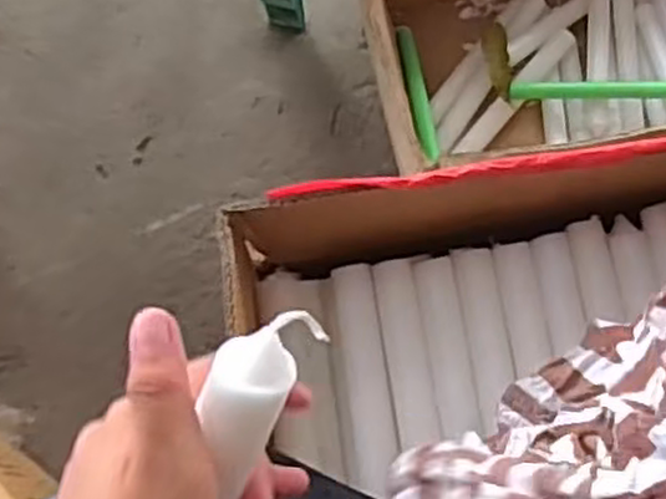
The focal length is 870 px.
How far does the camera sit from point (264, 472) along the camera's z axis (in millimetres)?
374

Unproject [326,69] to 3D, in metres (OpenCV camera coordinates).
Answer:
(-0.003, -0.249, 1.209)

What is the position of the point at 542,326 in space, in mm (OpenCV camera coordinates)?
(153, 57, 624)

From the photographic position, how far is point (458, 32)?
1162mm

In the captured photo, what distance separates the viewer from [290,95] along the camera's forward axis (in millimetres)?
1201

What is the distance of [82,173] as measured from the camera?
119.1 cm

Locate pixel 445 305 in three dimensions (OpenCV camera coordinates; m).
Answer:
(0.085, 0.041, 0.641)

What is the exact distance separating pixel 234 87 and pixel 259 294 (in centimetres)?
60.9

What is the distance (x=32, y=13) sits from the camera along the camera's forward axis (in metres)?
1.302

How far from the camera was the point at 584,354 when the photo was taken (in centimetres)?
56.5

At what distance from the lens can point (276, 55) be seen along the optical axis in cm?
123.2

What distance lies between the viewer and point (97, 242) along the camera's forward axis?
45.45 inches

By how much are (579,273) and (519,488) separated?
21.8cm

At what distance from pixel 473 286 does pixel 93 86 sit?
2.522ft

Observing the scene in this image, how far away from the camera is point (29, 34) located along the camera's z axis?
129.1 centimetres
